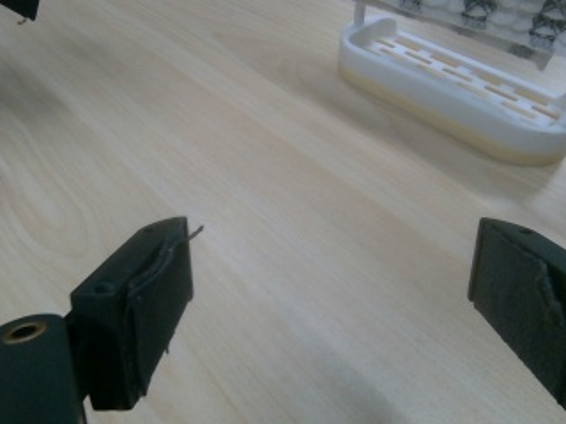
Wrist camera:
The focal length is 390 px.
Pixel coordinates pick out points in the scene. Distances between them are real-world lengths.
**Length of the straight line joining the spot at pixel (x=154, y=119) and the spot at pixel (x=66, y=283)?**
12.1 cm

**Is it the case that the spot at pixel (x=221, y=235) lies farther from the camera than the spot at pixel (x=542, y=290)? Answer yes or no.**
yes

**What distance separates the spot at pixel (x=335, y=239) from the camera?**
18.9 cm

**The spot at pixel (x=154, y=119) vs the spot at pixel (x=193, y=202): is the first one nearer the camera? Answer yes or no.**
no

